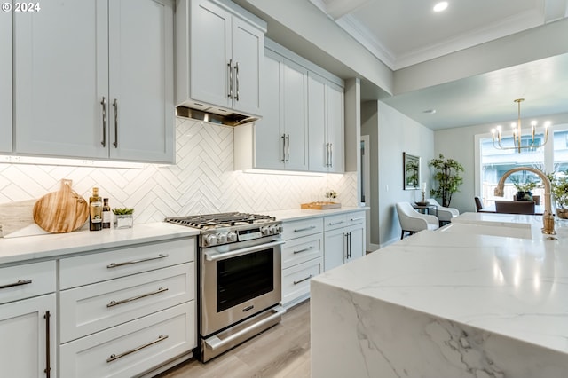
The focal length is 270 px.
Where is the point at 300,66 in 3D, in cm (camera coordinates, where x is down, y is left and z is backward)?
(-142, -19, -311)

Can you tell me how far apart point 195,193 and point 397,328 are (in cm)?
220

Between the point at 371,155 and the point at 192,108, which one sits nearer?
the point at 192,108

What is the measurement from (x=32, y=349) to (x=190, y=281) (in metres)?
0.79

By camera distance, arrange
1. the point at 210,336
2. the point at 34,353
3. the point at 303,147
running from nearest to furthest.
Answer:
1. the point at 34,353
2. the point at 210,336
3. the point at 303,147

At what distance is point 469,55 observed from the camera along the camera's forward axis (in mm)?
3660

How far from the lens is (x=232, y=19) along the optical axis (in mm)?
2246

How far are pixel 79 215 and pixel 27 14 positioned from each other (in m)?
1.17

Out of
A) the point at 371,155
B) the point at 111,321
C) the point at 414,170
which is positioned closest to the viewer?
the point at 111,321

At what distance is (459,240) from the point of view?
4.05ft

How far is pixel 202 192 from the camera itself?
256 centimetres

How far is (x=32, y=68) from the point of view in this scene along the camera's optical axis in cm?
146

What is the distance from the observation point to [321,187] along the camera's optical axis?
3.92 m

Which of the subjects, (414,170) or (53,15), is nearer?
(53,15)

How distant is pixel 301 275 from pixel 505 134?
22.8ft

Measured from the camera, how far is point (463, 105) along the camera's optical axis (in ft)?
16.7

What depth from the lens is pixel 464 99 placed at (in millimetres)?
4758

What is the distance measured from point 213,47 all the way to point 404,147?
4.79 meters

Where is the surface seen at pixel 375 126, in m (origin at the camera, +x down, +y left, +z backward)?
(-1.12, -1.64, -4.78)

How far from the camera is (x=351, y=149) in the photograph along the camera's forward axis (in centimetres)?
370

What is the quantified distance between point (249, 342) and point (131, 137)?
1747 millimetres

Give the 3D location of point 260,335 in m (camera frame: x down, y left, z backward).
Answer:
(1.19, 0.19, -2.18)

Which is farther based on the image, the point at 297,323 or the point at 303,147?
the point at 303,147
